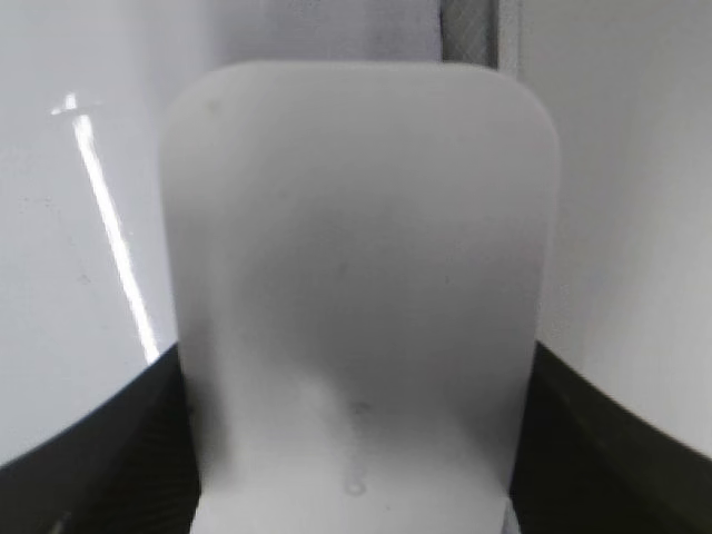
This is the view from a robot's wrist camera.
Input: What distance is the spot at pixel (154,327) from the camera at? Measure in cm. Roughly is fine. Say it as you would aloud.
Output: nineteen centimetres
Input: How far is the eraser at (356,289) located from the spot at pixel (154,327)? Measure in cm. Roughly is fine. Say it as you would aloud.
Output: thirteen centimetres
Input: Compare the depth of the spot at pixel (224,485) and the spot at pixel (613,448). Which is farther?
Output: the spot at pixel (224,485)
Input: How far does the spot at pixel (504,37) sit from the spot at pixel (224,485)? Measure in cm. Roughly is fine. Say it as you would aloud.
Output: twelve centimetres
